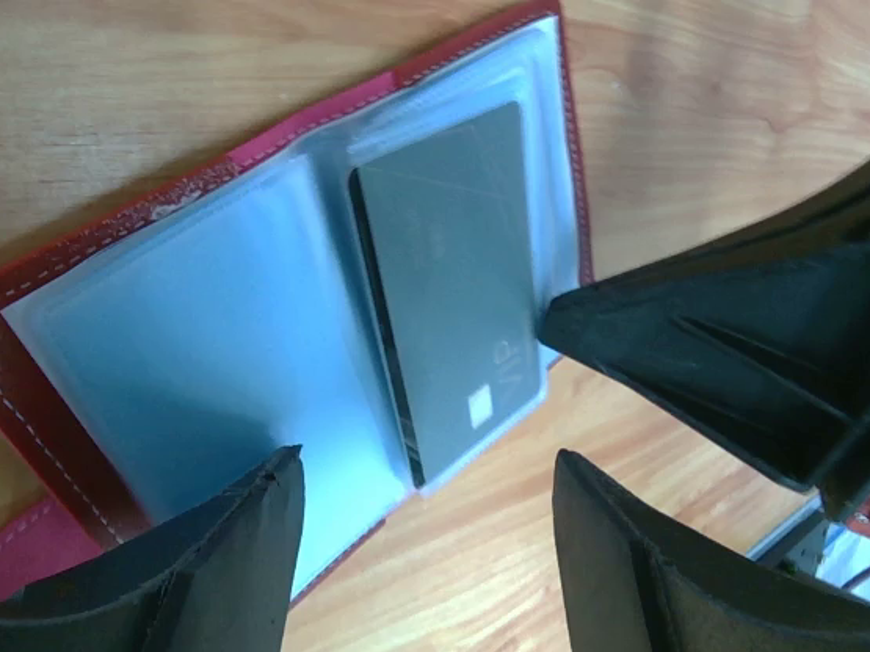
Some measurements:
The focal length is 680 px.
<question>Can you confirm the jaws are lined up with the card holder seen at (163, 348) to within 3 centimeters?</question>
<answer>No</answer>
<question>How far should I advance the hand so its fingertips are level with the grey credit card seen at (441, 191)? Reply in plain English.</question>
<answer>To be level with the grey credit card, the gripper must still advance 4.8 centimeters.</answer>
